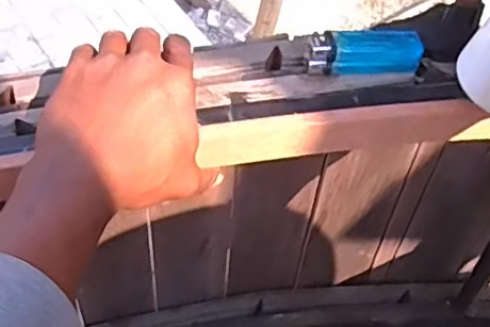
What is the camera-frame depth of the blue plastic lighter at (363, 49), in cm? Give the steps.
Edge pixels: (305, 52), (423, 52)
Physical span across the line of sight ≈ 8.4 cm
Apparent span = 423 − 305 = 118 px
Focal length ≈ 600 px
Distance = focal length × physical span ÷ apparent span = 600 × 8.4 ÷ 118 = 42.7 cm
